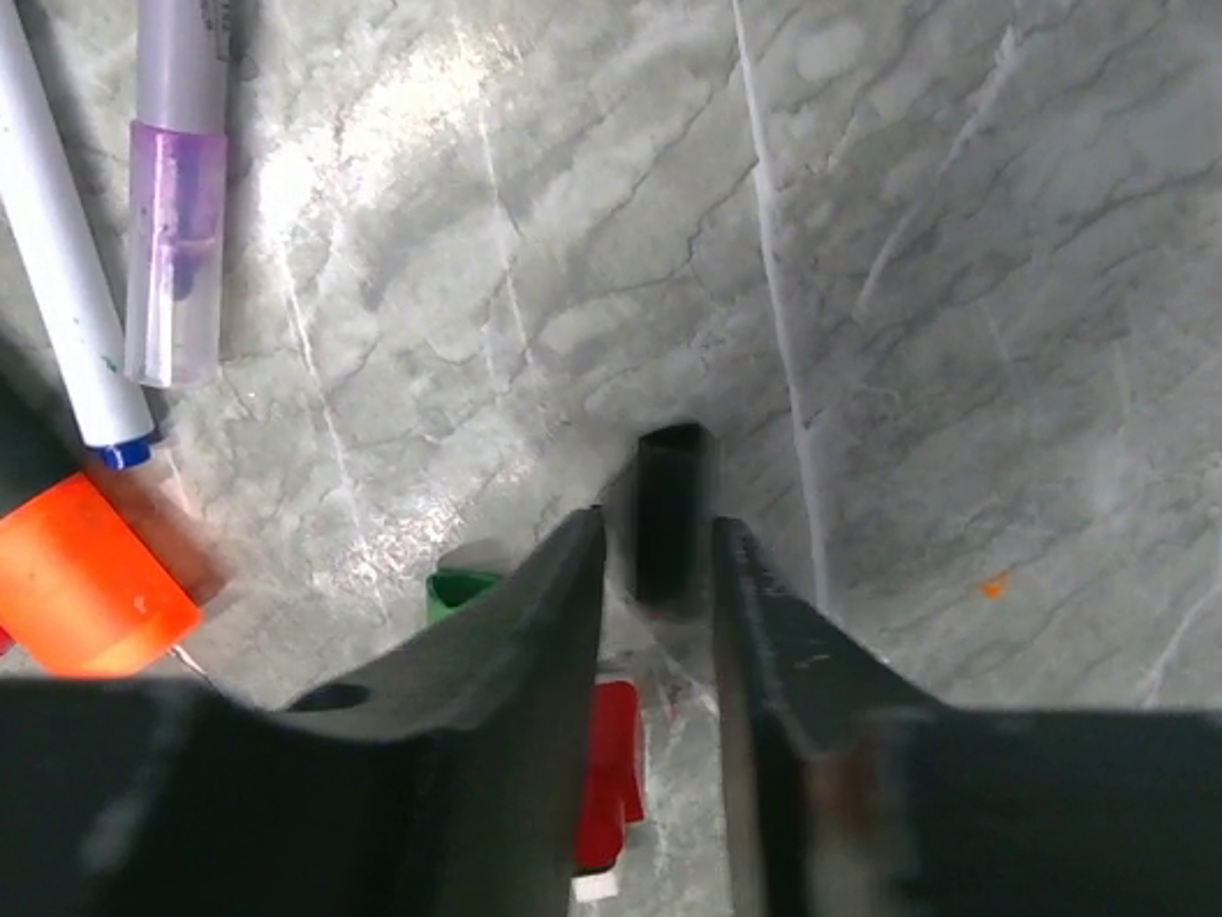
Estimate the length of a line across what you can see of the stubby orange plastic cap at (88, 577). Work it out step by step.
True size ≈ 2.5 cm
Endpoints: (17, 638), (135, 537)
Size in pixels = √((135 - 17)² + (638 - 537)²) = 155 px
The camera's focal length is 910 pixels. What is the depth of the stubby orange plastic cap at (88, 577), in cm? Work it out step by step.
Depth = focal length · true size / size in pixels = 910 · 2.5 / 155 = 14.7 cm
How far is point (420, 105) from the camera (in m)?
0.13
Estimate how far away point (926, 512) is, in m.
0.16
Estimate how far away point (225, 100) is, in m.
0.13
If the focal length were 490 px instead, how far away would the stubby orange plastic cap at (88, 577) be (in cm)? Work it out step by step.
Depth = focal length · true size / size in pixels = 490 · 2.5 / 155 = 7.9 cm
